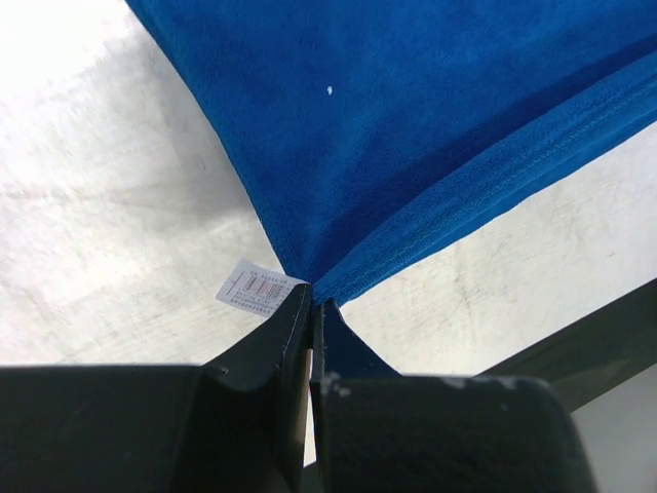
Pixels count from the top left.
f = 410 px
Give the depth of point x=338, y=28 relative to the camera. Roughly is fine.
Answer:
It's about 0.18 m away.
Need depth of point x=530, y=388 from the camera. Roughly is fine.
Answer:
About 0.03 m from the camera.
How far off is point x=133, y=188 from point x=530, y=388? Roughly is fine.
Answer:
Somewhere around 0.19 m.
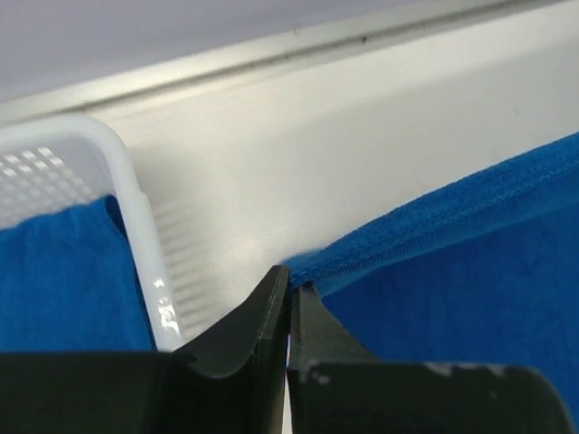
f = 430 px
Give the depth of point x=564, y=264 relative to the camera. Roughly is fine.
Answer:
It's about 0.37 m away.
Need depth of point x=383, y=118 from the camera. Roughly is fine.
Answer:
About 0.39 m from the camera.
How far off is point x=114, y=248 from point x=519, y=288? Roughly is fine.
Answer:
Somewhere around 0.34 m.
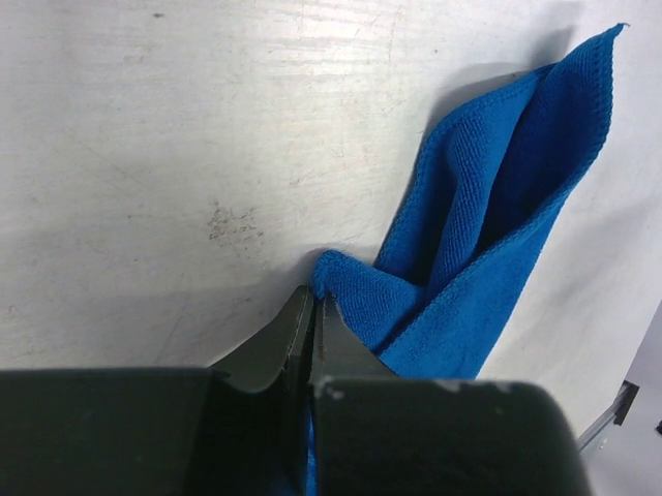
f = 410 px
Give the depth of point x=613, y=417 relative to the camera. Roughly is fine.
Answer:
It's about 0.70 m away.
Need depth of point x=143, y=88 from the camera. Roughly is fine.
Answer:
About 0.10 m from the camera.
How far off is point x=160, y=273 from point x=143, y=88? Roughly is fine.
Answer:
Somewhere around 0.05 m.
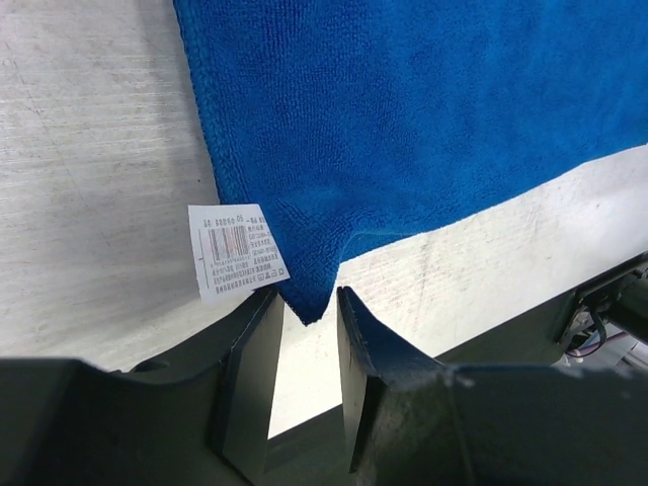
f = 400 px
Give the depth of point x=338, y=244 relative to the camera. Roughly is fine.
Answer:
It's about 0.14 m away.
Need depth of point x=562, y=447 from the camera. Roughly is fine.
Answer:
About 0.03 m from the camera.
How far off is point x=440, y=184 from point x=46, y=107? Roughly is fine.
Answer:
Somewhere around 0.15 m.
